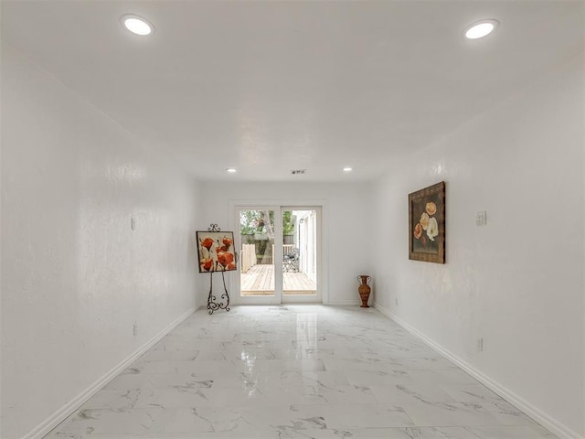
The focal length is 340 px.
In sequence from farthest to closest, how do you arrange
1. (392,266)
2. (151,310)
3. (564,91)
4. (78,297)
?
(392,266)
(151,310)
(78,297)
(564,91)

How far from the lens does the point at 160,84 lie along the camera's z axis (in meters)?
2.50

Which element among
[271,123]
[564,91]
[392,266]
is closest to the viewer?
[564,91]

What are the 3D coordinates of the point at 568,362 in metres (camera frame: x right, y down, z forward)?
(1.75, 0.91, 2.19)

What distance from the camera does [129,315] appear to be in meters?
3.58

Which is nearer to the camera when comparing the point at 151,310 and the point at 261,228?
the point at 151,310

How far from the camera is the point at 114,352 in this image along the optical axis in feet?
10.7

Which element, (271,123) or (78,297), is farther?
(271,123)

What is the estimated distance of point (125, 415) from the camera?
2.54 metres

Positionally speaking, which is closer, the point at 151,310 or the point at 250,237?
the point at 151,310

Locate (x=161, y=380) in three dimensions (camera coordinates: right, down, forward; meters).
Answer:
(-1.19, 1.47, 3.14)

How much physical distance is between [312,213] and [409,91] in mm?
4541

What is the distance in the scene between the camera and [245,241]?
686 centimetres

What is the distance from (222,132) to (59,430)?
278 centimetres

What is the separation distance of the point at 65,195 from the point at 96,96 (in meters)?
0.83

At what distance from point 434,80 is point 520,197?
1110mm

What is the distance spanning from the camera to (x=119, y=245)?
3389 millimetres

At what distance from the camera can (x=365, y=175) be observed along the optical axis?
6051 millimetres

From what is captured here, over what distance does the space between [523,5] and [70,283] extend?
10.9 feet

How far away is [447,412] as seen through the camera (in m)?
2.56

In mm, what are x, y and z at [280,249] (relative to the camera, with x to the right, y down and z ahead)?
(-244, 586, 6809)

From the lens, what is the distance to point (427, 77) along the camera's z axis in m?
2.42

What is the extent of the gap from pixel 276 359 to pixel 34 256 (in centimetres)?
243
